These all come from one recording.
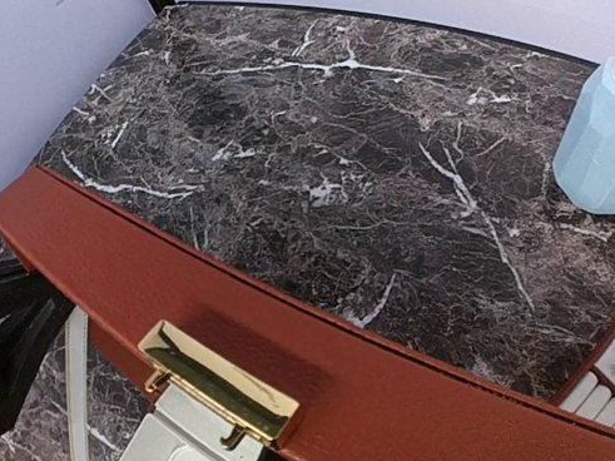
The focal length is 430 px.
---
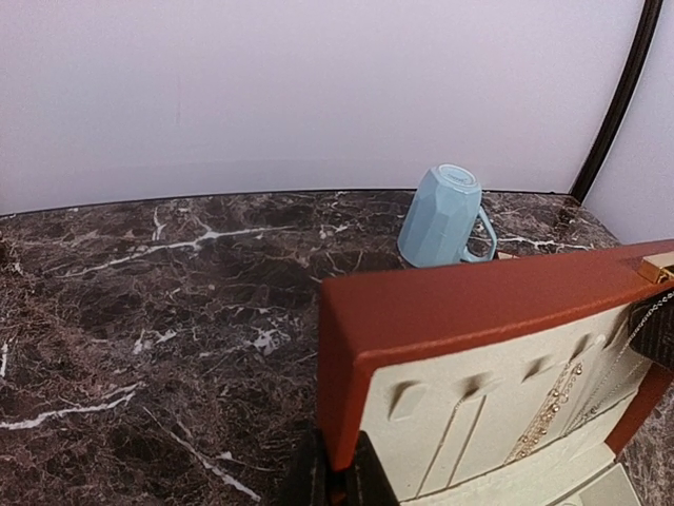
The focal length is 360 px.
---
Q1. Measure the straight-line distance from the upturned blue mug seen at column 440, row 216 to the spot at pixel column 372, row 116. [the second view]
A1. 0.21 metres

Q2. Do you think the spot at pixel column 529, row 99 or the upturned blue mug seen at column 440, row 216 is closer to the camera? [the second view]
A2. the upturned blue mug seen at column 440, row 216

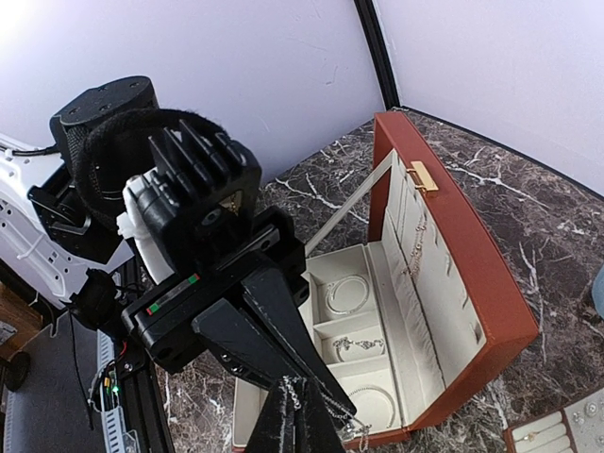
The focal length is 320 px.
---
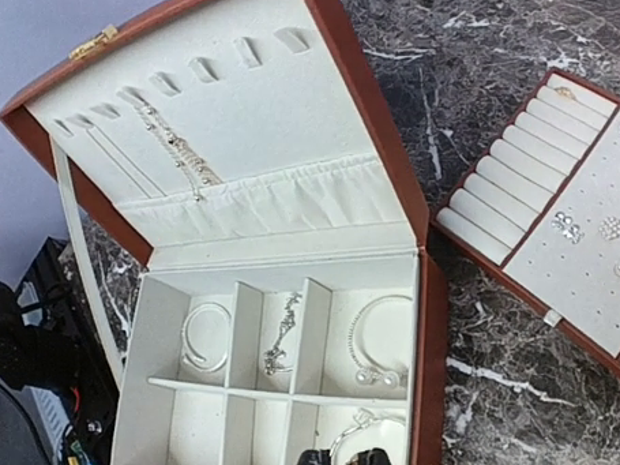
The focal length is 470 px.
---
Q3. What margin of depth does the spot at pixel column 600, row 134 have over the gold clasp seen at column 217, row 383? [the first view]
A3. 0.16 metres

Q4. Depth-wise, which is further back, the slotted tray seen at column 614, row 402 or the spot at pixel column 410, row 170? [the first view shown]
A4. the spot at pixel column 410, row 170

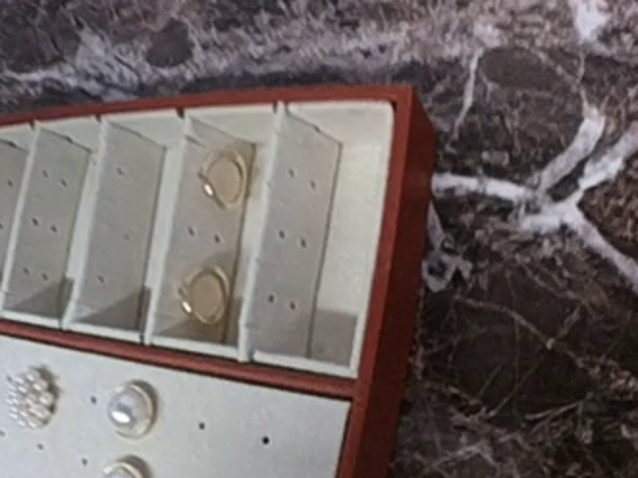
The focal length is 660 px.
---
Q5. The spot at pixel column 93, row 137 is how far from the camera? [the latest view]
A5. 0.16 metres

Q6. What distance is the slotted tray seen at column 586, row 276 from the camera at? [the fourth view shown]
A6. 0.24 metres

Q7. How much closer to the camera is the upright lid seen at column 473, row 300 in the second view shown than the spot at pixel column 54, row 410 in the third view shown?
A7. 0.36 metres

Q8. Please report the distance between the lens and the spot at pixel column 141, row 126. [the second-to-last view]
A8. 0.26 metres

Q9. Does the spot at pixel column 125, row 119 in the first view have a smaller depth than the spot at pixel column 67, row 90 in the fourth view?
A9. no

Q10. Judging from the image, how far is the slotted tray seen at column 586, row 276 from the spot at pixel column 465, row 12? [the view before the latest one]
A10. 0.28 metres

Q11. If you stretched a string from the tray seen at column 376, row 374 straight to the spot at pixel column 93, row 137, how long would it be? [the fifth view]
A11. 0.10 metres

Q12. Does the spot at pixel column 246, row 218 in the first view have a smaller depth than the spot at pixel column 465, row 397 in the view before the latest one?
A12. no

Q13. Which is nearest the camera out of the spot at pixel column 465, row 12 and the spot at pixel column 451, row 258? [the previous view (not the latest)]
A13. the spot at pixel column 451, row 258

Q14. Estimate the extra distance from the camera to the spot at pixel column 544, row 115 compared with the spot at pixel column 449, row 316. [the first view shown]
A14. 0.06 metres

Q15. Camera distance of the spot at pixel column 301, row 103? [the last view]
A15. 0.14 metres

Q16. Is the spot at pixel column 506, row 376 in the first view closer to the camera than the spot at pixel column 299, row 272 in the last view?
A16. no

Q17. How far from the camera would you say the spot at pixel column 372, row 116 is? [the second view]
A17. 0.49 metres

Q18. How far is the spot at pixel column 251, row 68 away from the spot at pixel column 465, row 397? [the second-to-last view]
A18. 0.22 metres

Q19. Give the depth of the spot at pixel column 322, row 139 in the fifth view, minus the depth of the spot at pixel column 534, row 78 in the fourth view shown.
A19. -0.18 metres

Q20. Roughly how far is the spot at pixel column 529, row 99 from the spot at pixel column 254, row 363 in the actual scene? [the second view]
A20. 0.61 metres

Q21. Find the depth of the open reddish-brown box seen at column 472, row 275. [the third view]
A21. 0.14 metres

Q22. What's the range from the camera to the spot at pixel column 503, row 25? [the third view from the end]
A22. 0.37 metres

